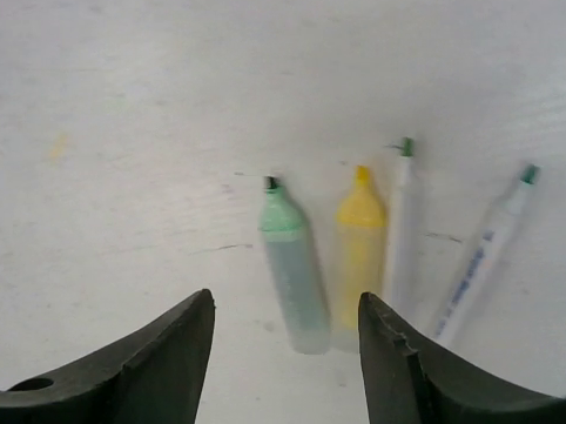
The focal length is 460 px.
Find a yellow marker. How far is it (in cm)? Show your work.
Position in the image: (359, 219)
Edges: (339, 247), (382, 247)
Apparent size = 382 - 339 = 43 px
Real size ~ 2.0 cm
Distance from the camera = focal length * real size / apparent size = 460 * 2.0 / 43 = 21.4 cm
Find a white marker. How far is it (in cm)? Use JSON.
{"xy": [500, 219], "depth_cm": 19.7}
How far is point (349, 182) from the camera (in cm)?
21.1
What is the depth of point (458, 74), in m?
0.175
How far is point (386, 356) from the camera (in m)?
0.107
